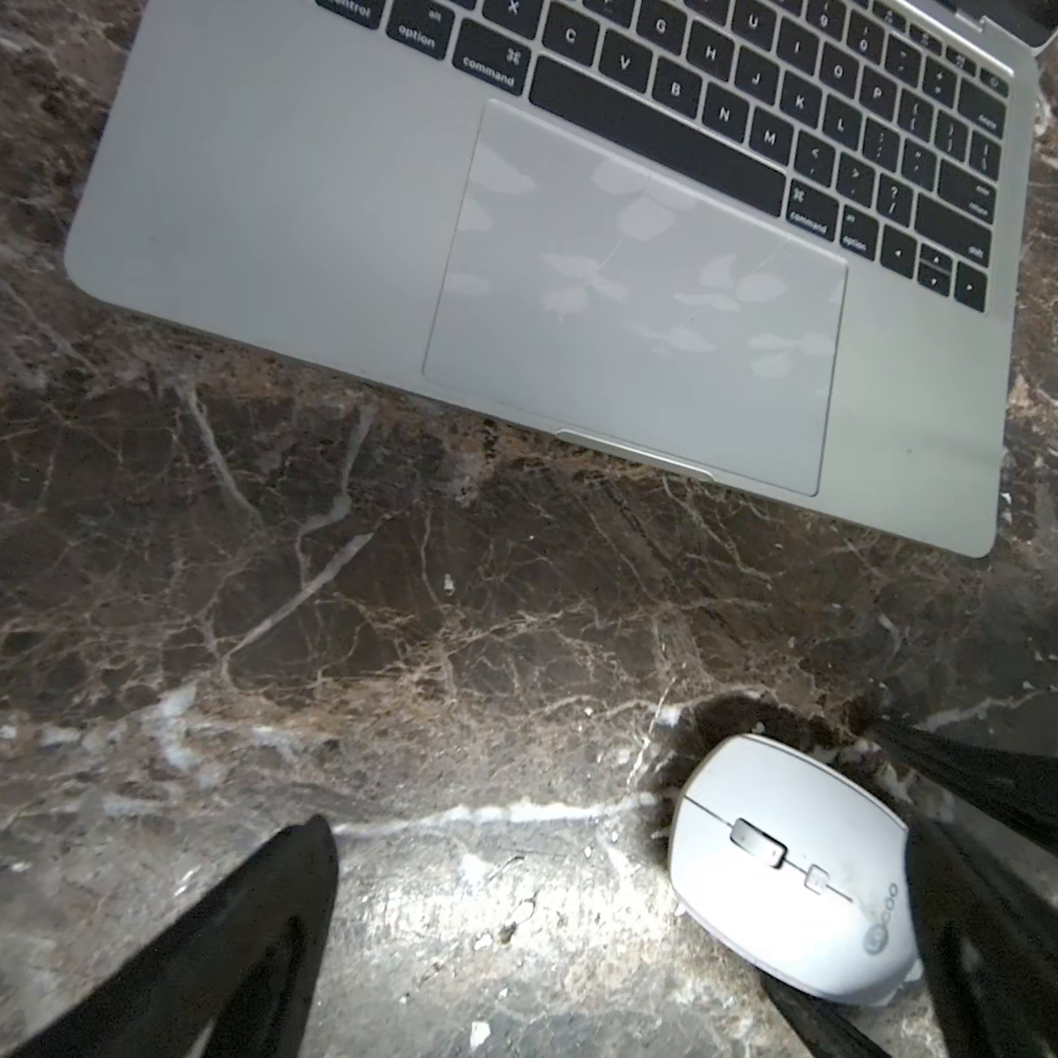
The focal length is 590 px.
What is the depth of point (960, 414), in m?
0.232
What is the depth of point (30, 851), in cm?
13.8
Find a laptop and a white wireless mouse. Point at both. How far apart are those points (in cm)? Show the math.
Laptop: at (652, 229), depth: about 19.5 cm
White wireless mouse: at (787, 843), depth: about 17.7 cm
Difference in the image plane: about 18.3 cm
Depth difference = 19.5 - 17.7 = 1.8 cm
Straight-line distance = sqrt(difference in the image plane^2 + depth difference^2) = sqrt(18.3^2 + 1.8^2) = 18.4 cm
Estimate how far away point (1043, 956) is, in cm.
6.8
